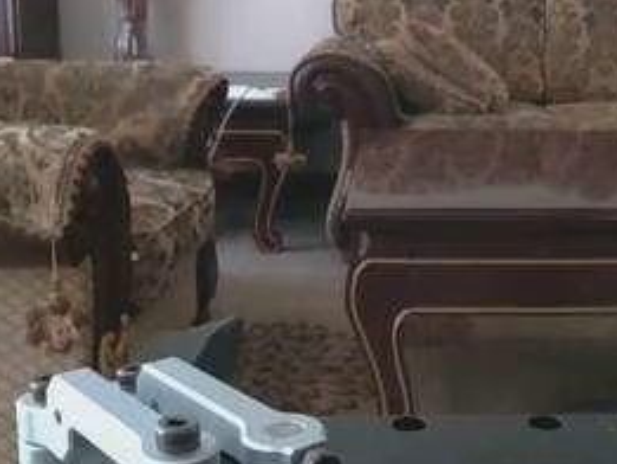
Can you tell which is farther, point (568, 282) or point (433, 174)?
point (433, 174)

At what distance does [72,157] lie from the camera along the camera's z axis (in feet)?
4.581

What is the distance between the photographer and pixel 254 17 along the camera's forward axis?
3627mm

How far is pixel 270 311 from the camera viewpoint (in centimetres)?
254.6

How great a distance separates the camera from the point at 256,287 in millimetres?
2731

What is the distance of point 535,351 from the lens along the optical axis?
7.380 feet

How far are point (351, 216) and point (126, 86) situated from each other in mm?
922

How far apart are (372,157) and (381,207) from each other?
41.2 centimetres

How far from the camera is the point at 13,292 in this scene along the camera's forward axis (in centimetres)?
152.9

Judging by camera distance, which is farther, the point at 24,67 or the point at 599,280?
the point at 24,67

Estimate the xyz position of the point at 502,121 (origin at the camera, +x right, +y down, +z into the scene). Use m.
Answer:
(0.594, -0.336, 2.802)

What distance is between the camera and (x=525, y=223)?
1595mm

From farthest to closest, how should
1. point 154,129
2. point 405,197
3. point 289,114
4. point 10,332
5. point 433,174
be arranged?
point 289,114 > point 154,129 > point 433,174 > point 405,197 > point 10,332

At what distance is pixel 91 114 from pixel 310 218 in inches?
50.22

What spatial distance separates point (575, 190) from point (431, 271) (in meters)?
0.314

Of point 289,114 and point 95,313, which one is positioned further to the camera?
point 289,114

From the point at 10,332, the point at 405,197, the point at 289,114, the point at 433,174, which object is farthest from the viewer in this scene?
the point at 289,114

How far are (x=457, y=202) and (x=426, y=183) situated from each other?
159 mm

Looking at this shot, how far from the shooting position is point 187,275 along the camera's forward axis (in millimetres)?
2256

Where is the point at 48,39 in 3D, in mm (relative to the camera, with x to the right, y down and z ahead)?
(-984, -737, 3588)

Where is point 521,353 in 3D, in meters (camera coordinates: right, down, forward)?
(0.510, 0.290, 2.237)

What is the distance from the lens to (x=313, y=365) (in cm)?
221.2

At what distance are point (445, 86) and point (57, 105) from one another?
1.173 m
